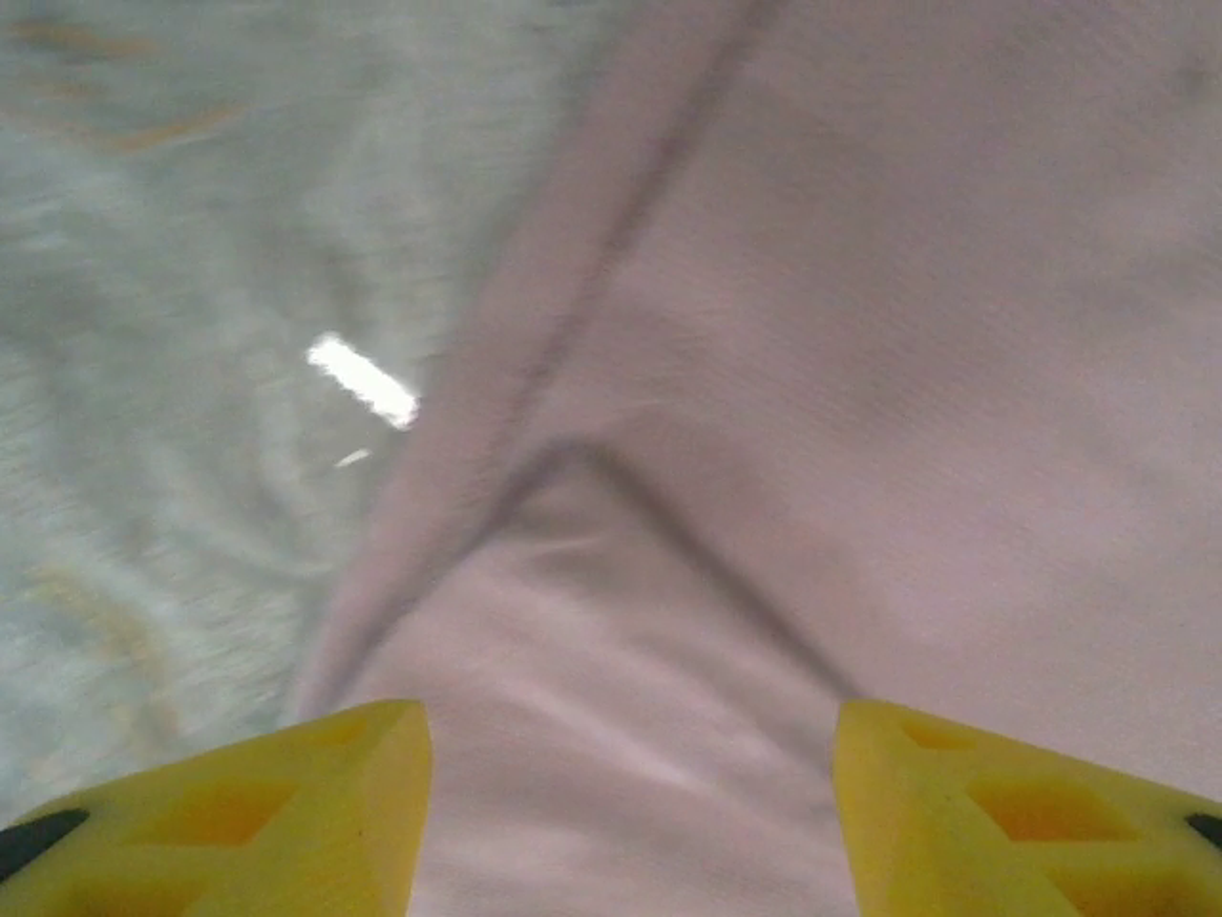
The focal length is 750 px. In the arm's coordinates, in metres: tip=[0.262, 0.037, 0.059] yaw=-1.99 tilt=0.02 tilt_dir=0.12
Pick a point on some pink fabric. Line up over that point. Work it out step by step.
Pink fabric: pixel (825, 405)
Where the gripper would land: (633, 553)
Offset right in the picture ~ 0.030 m
Offset up in the picture ~ 0.029 m
Picture right, in the arm's axes = (cos(yaw), sin(yaw)) = (cos(-1.99), sin(-1.99)) = (-0.407, -0.913)
Picture up, in the arm's axes = (-sin(yaw), cos(yaw)) = (0.913, -0.407)
Move = offset right * picture right + offset up * picture up = 0.030 * (-0.407, -0.913) + 0.029 * (0.913, -0.407) = (0.014, -0.039) m
New position = tip + move = (0.262, 0.037) + (0.014, -0.039) = (0.276, -0.002) m
Distance to move = sqrt(0.014**2 + (-0.039)**2) = 0.041 m
Lined up before moving (within 0.02 m)? 0.041 >= 0.02, so no
